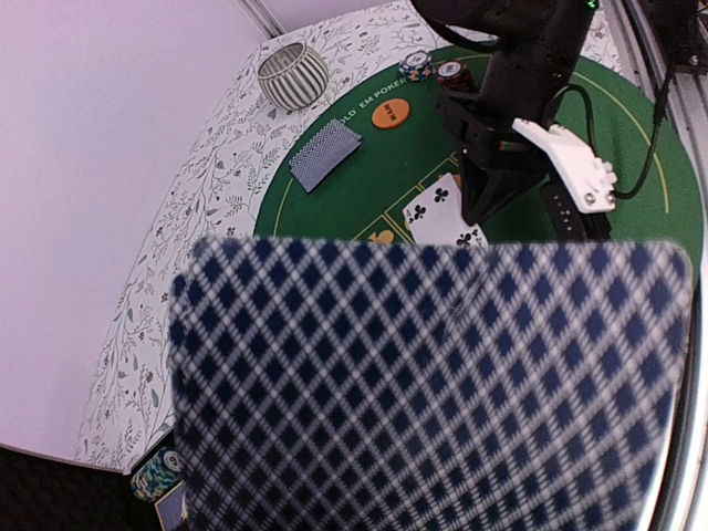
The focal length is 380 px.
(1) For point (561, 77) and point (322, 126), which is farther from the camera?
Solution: Point (322, 126).
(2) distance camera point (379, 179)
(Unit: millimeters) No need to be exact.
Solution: Approx. 396 millimeters.
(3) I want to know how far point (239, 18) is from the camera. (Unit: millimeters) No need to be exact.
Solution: Approx. 706 millimeters.
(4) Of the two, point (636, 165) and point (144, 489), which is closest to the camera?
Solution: Point (636, 165).
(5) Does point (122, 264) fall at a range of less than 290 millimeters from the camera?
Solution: No.
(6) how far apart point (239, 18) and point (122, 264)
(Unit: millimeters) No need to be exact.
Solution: Approx. 589 millimeters.
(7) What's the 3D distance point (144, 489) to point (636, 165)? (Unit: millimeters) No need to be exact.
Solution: Approx. 593 millimeters.
